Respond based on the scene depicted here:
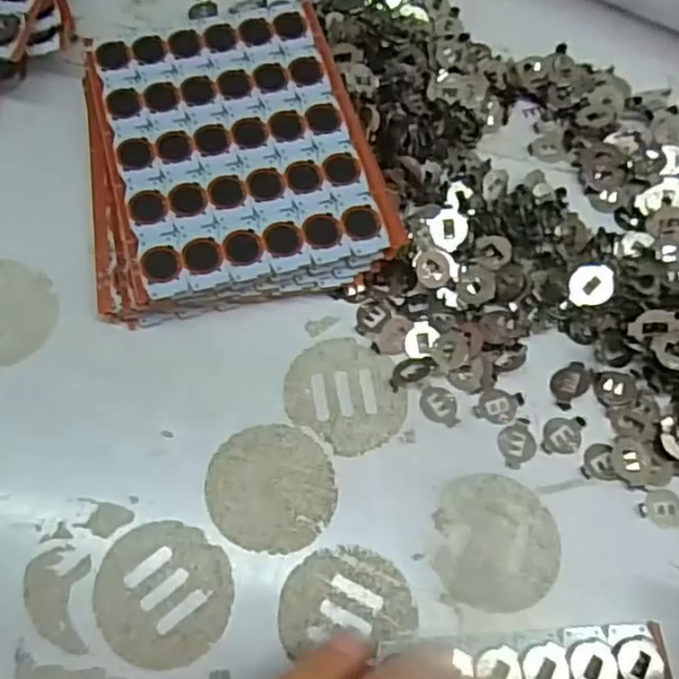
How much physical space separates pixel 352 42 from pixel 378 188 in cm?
9.6

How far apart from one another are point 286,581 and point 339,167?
0.610ft

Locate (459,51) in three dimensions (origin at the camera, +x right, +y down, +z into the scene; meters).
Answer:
(0.063, -0.155, 0.375)

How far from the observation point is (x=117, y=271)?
29.1 cm

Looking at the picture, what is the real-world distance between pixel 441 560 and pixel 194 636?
0.344 feet

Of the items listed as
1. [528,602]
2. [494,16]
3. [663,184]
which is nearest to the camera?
[528,602]

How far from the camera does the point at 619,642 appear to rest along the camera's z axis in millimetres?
268

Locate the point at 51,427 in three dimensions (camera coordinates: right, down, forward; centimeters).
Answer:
(-12.7, 3.9, 27.8)

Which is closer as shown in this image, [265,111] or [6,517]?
[6,517]

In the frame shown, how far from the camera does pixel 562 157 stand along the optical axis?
36.8 centimetres

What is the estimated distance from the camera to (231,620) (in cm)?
25.6

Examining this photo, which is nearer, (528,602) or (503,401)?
(528,602)

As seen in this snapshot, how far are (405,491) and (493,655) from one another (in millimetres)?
70

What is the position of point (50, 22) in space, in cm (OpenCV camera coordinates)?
(-14.8, -16.2, 33.0)

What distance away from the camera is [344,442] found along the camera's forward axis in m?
0.292

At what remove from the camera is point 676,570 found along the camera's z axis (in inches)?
11.33

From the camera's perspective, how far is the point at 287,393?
29.7cm

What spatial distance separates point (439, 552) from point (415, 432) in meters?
0.051

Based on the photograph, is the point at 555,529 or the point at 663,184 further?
the point at 663,184

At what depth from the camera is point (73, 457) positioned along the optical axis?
0.896 ft

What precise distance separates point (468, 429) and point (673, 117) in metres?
0.209

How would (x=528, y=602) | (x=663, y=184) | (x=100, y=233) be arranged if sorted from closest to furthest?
(x=528, y=602)
(x=100, y=233)
(x=663, y=184)

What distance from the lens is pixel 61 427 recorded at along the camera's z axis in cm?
27.8
